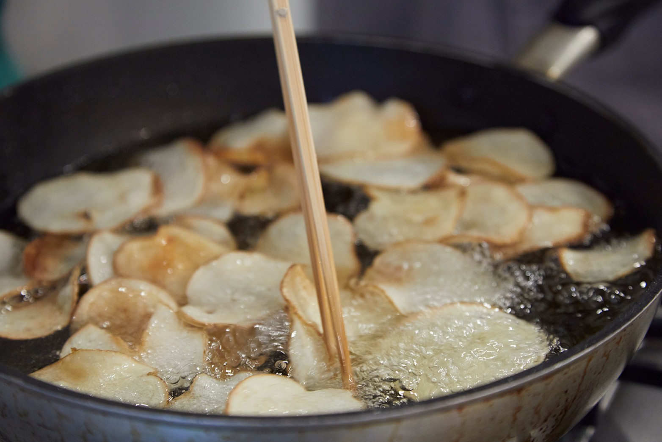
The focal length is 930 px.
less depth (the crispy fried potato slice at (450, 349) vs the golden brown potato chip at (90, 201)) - The crispy fried potato slice.
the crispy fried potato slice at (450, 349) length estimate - 71 mm.
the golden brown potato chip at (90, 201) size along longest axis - 67 mm.
